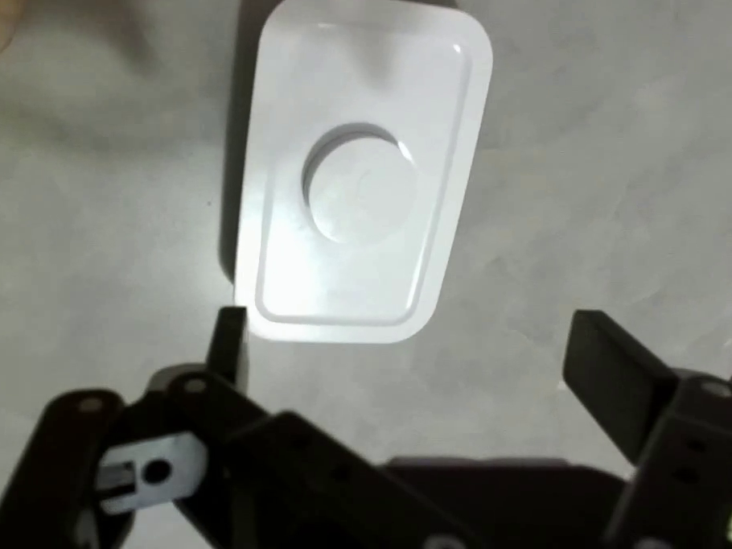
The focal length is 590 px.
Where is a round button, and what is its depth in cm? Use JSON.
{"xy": [360, 179], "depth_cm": 26.6}
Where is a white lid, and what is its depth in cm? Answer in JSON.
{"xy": [375, 64], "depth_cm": 25.9}
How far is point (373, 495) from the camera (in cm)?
7.9
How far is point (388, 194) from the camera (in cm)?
27.1
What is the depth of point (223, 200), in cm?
29.7
